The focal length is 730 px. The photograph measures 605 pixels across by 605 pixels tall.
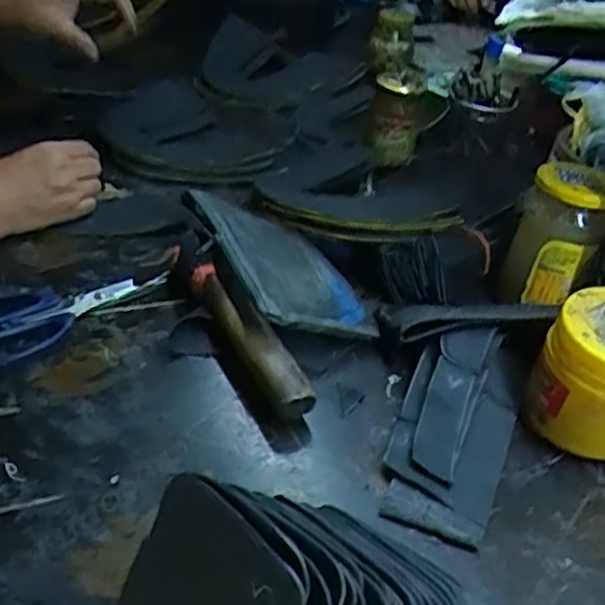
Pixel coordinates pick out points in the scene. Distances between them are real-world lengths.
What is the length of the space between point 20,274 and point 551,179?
465mm

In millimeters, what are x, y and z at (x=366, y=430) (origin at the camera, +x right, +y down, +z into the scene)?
(47, 94, 530)

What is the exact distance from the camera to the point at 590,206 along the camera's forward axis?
22.87 inches

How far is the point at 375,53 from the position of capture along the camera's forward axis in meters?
1.011

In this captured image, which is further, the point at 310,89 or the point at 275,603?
the point at 310,89

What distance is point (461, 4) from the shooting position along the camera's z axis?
1203 mm

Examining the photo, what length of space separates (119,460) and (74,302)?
17.7cm

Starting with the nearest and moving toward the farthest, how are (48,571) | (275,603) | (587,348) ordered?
(275,603) < (48,571) < (587,348)

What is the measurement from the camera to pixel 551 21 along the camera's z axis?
487mm

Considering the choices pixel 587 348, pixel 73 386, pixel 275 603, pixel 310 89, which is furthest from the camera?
pixel 310 89

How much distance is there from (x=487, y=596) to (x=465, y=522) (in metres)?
0.048

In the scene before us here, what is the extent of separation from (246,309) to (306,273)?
0.290 feet

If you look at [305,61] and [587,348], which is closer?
[587,348]

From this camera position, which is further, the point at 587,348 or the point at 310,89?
the point at 310,89

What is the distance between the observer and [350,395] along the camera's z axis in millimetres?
562

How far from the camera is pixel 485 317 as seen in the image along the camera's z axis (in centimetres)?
56.2

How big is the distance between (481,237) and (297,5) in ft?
1.929

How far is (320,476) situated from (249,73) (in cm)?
66.0

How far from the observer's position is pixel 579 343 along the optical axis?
48.9cm

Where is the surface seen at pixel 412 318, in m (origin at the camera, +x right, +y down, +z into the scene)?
(0.088, 0.013, 0.582)

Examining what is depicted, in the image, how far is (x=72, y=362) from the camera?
558mm

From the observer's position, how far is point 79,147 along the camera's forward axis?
723 millimetres

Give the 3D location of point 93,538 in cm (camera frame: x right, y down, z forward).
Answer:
(-12.8, 14.4, 44.2)
